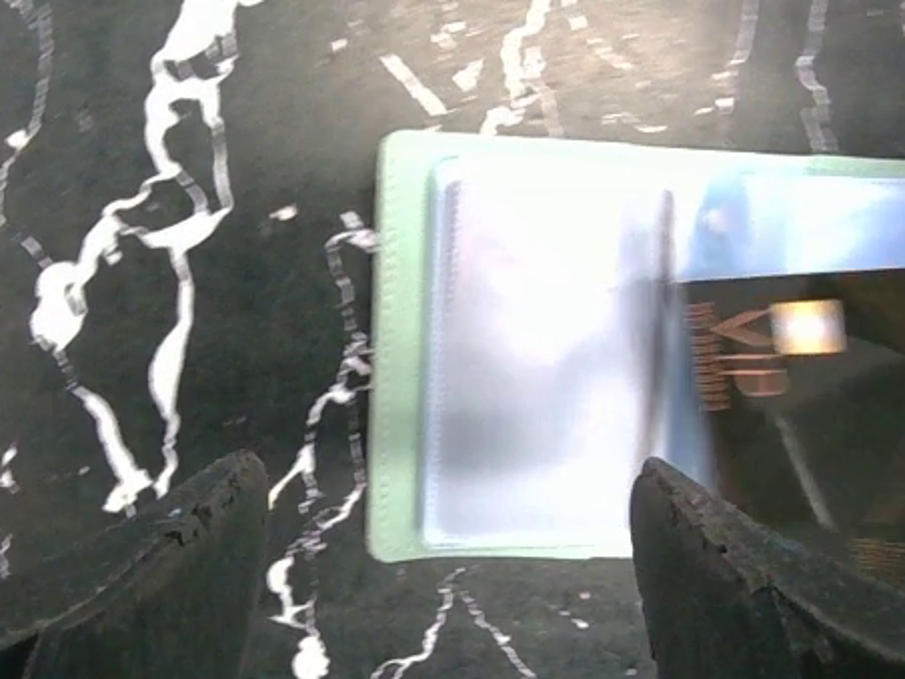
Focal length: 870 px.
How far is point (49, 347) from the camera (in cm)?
20.4
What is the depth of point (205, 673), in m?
0.116
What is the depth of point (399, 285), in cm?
20.2
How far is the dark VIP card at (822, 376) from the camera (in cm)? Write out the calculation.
True size: about 5.5 cm
Endpoints: (814, 275), (837, 545)
Apparent size = sqrt((837 - 814)^2 + (545 - 275)^2) = 271 px
Depth = focal length * true size / apparent size = 870 * 5.5 / 271 = 17.7 cm
